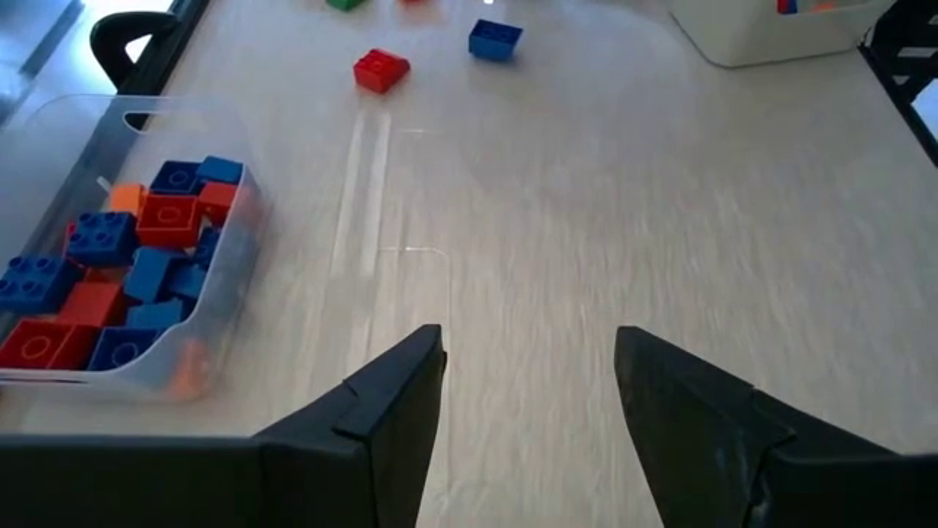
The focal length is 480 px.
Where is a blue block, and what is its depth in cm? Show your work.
Position in the image: (40, 277)
Edge pixels: (41, 257), (41, 313)
Apparent size = 313 - 257 = 56 px
Real size ~ 3.5 cm
Depth = focal length * real size / apparent size = 480 * 3.5 / 56 = 30.0 cm
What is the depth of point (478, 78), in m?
0.468
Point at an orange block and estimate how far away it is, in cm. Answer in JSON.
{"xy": [128, 192], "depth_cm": 33.2}
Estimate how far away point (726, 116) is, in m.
0.452
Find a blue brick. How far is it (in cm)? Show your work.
Position in the image: (493, 37)
Edge pixels: (469, 36), (515, 46)
Apparent size = sqrt((515 - 469)**2 + (46 - 36)**2) = 47 px
Real size ~ 4.6 cm
Depth = focal length * real size / apparent size = 480 * 4.6 / 47 = 47.0 cm
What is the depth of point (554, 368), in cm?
31.8
